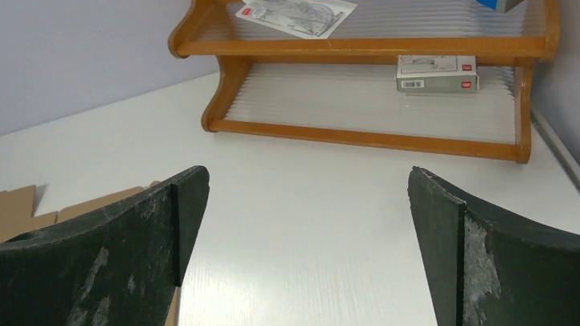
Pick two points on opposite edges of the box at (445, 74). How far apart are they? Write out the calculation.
Actual span ≈ 11.1 cm
Opposite edges: (396, 74), (476, 74)
Apparent span = 476 − 396 = 80 px
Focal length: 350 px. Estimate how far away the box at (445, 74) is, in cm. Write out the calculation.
Distance from the camera = focal length × actual span / apparent span = 350 × 11.1 / 80 = 48.6 cm
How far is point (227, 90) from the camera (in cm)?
63.4
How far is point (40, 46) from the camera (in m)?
0.621
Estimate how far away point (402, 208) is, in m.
0.444
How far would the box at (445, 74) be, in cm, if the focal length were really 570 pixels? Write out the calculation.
Distance from the camera = focal length × actual span / apparent span = 570 × 11.1 / 80 = 79.1 cm
